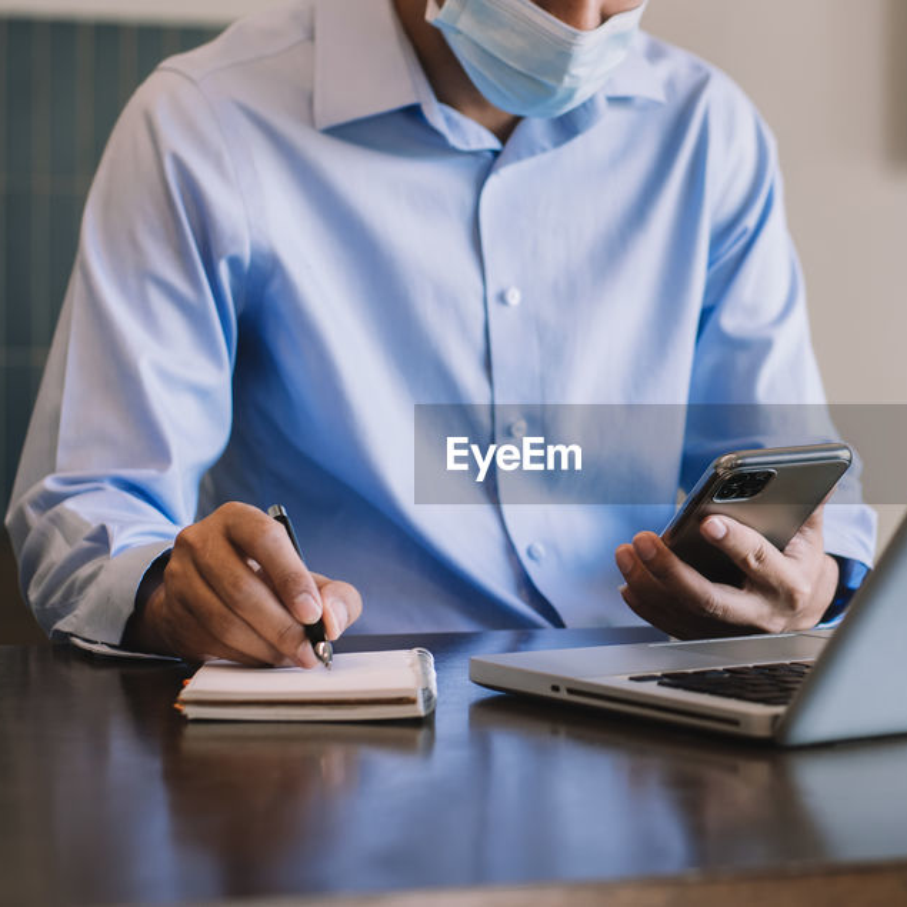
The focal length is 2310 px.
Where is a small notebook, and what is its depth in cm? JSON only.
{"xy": [316, 690], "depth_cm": 106.9}
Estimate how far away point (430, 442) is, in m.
1.645
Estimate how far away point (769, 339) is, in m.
1.783
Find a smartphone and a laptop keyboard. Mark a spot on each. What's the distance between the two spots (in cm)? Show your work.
Smartphone: at (754, 500), depth ≈ 134.3 cm
Laptop keyboard: at (739, 680), depth ≈ 109.6 cm
Gap in the image plane ≈ 8.2 cm
Depth gap = 134.3 - 109.6 = 24.7 cm
Total distance = √(gap in the image plane² + depth gap²) = √(8.2² + 24.7²) = 26.0 cm
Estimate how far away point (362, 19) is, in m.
1.659
